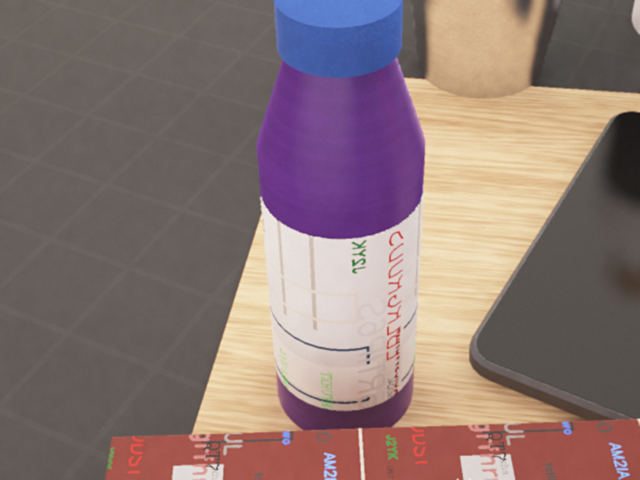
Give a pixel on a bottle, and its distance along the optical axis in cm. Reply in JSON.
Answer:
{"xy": [342, 214], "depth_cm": 25.3}

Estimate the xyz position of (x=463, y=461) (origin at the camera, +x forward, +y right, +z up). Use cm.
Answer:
(25.4, 3.6, -5.5)

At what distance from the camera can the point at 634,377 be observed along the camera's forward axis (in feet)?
1.05

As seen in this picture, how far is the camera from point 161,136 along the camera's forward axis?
0.44m

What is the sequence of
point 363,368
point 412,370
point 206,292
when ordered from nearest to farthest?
1. point 363,368
2. point 412,370
3. point 206,292

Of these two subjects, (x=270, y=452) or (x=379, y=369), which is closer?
(x=270, y=452)

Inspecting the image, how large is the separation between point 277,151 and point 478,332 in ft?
0.38

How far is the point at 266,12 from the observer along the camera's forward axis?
0.51 metres

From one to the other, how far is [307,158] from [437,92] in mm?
218

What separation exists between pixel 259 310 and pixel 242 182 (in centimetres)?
7.4

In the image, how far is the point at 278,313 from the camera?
0.29 meters

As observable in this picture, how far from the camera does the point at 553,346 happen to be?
0.33 metres

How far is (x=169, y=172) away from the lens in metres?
0.42

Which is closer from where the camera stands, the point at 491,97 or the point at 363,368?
the point at 363,368

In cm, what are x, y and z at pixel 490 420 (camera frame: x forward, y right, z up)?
(31.9, 5.3, -5.6)

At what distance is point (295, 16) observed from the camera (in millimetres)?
230

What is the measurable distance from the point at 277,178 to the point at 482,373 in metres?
0.11

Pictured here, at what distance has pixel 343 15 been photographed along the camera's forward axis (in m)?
0.23
